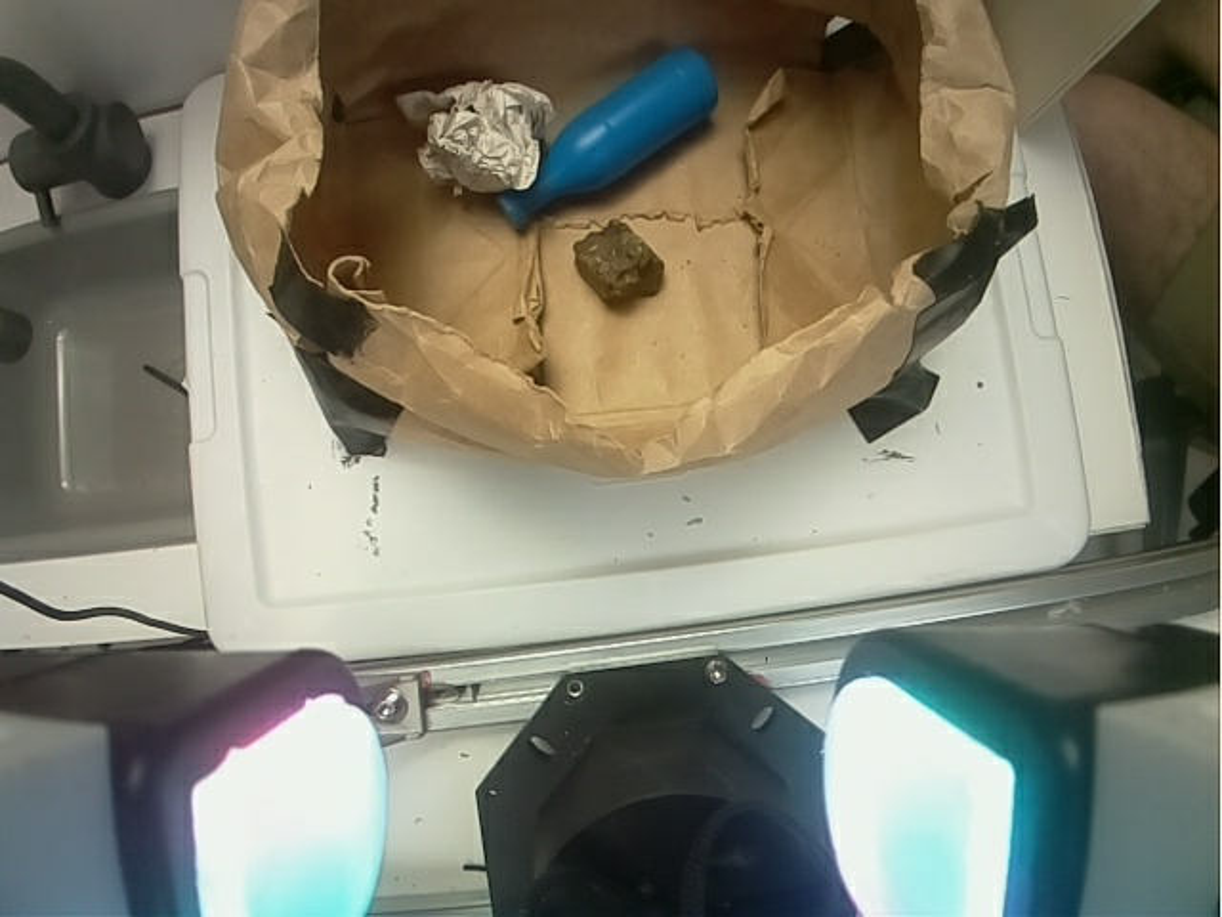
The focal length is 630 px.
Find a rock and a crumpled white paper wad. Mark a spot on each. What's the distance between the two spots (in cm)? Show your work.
Rock: pixel (619, 260), depth ≈ 27.7 cm
Crumpled white paper wad: pixel (480, 134), depth ≈ 25.1 cm
Difference in the image plane ≈ 7.3 cm
Depth difference = 27.7 − 25.1 = 2.6 cm
Total distance = √(difference in the image plane² + depth difference²) = √(7.3² + 2.6²) = 7.7 cm
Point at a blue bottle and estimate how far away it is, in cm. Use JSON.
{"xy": [615, 130], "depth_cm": 27.3}
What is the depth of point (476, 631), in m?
0.284
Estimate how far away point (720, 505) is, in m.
0.285
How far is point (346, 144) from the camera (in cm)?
29.9
